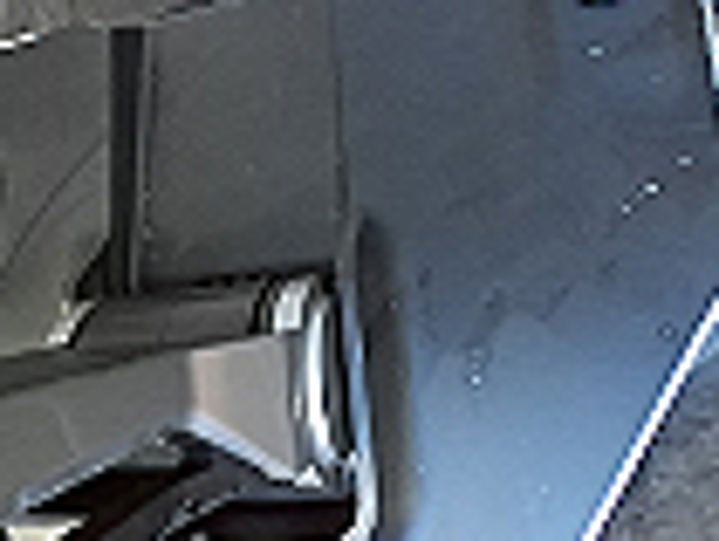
* **the point at (489, 510) to the point at (51, 407) depth separation:** 0.21 meters
* **spatial distance the point at (585, 133) to the point at (71, 434):** 0.34 meters
* **the point at (585, 133) depth from viewpoint:** 0.39 meters
* **farther from camera (the point at (71, 434) vs the point at (537, 236)):** The point at (537, 236)
* **the point at (653, 112) depth value:** 0.38 meters
* **3D dist the point at (585, 263) to the point at (489, 510):** 0.16 meters
* **the point at (585, 263) range from camera:** 0.38 meters
